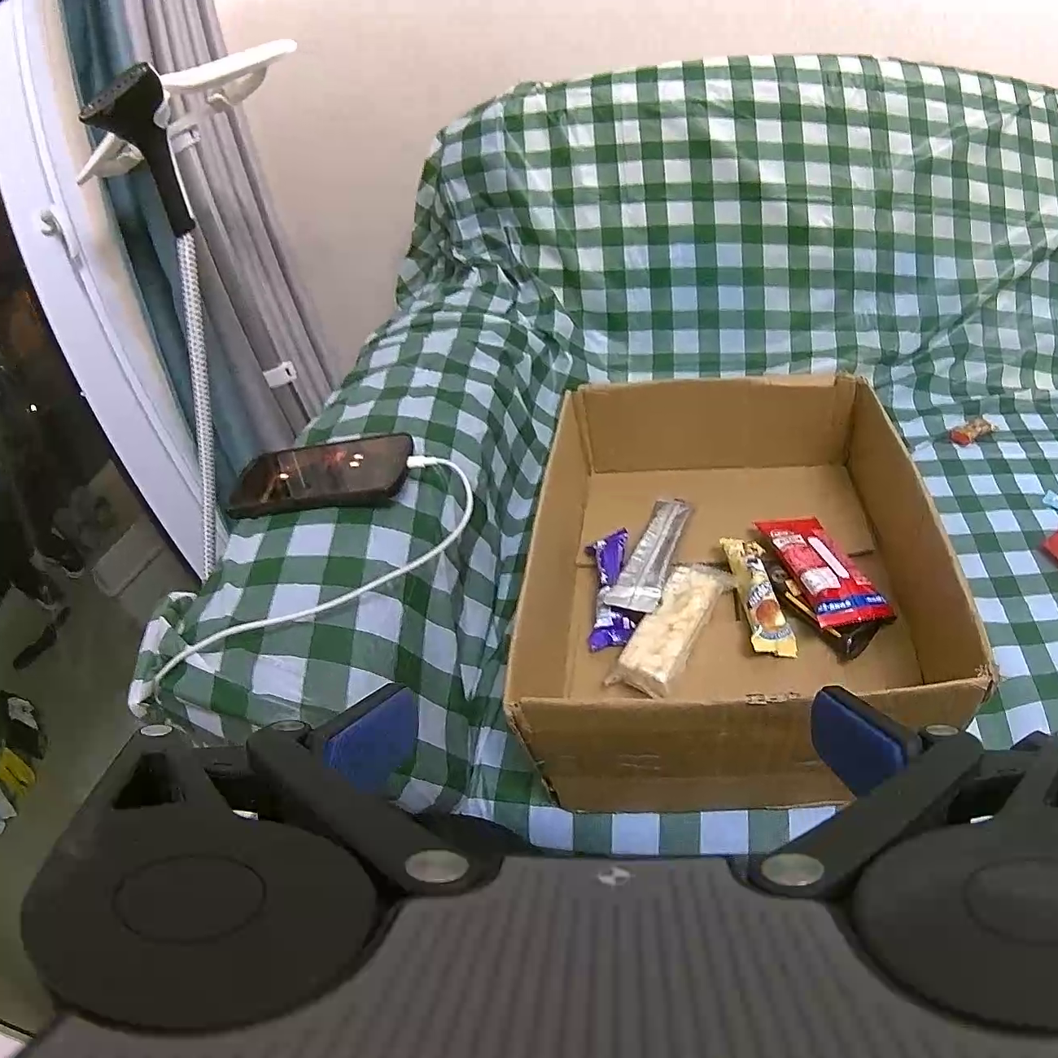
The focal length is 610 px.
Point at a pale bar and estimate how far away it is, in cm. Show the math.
Position in the image: (668, 631)
Edge pixels: (645, 616), (694, 645)
Size in the image = sqrt((694 - 645)^2 + (645 - 616)^2) = 57 px
Physical size ≈ 4.1 cm
Depth = focal length * physical size / size in the image = 610 * 4.1 / 57 = 43.9 cm
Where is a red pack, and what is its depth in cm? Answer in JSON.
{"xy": [823, 574], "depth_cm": 44.5}
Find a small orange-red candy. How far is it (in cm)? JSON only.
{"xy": [970, 430], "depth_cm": 61.3}
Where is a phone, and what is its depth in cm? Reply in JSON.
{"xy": [322, 474], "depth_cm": 43.2}
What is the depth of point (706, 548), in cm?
52.3
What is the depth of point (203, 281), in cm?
64.4
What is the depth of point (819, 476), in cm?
57.3
